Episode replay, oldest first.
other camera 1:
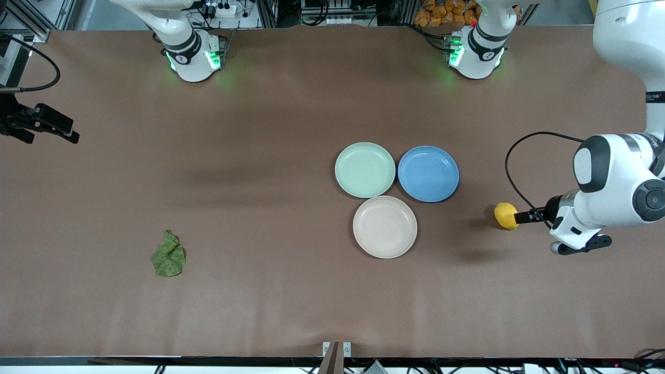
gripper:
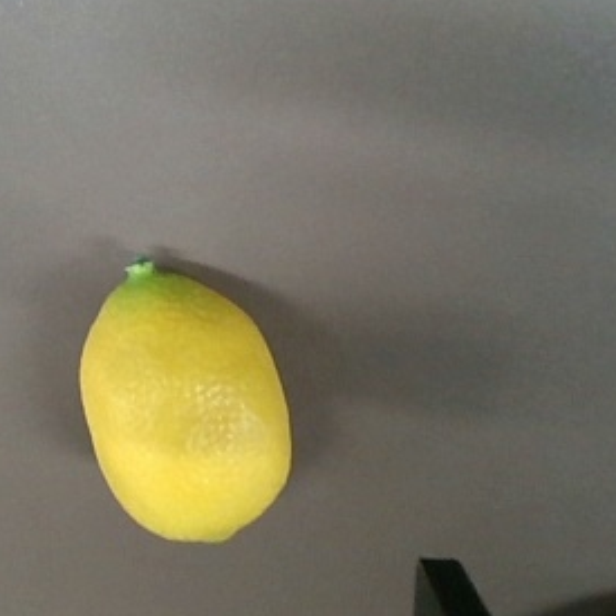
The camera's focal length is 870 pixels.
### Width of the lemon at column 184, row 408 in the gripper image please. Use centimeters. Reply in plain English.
From the image, the width of the lemon at column 184, row 408 in the gripper image is estimated at 6 centimeters.

